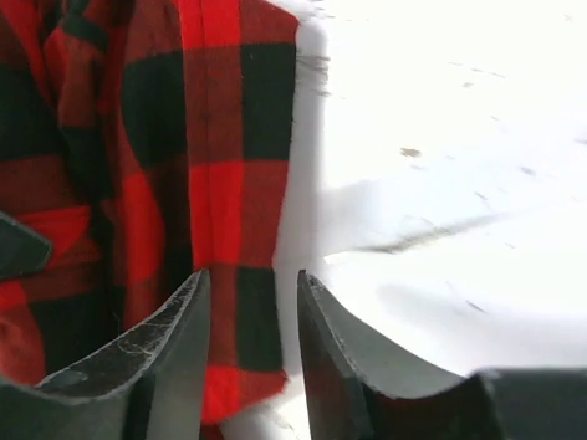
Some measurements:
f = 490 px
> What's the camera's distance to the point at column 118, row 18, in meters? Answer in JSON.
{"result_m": 0.196}
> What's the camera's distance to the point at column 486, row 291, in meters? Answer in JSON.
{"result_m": 0.166}
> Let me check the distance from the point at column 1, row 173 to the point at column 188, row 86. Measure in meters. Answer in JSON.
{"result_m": 0.083}
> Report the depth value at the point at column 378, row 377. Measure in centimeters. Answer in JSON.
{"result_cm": 7.6}
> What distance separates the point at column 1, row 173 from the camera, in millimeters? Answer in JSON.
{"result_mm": 183}
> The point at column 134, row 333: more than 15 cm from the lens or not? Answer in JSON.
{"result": false}
